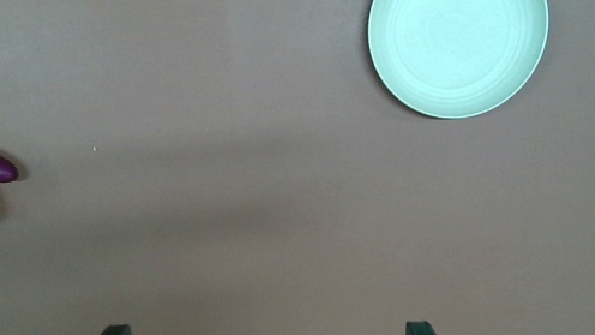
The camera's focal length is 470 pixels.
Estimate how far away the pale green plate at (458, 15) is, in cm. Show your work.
Physical size ≈ 22.2 cm
Edges: (368, 26), (547, 26)
Size in the image = 547 − 368 = 179 px
Distance = focal length × physical size / size in the image = 470 × 22.2 / 179 = 58.3 cm
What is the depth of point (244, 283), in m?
0.680
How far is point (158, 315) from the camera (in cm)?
69.5
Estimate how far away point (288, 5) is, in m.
0.599
